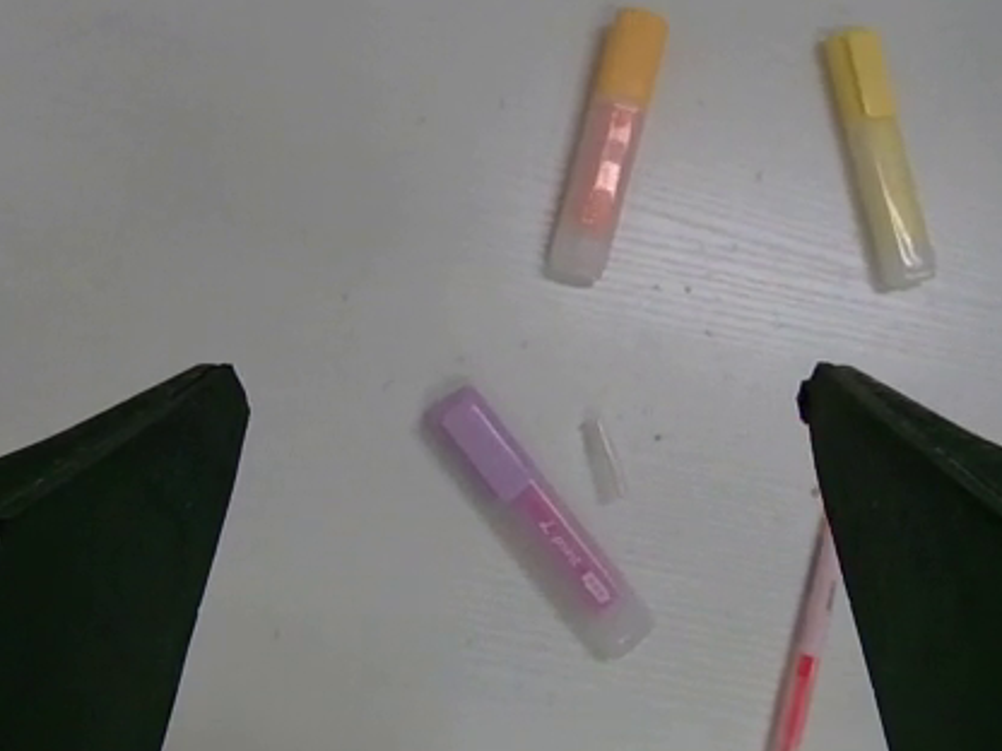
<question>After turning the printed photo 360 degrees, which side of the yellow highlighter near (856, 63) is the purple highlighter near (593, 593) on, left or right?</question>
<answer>Left.</answer>
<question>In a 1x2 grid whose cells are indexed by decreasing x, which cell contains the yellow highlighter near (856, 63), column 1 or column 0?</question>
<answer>Column 0.</answer>
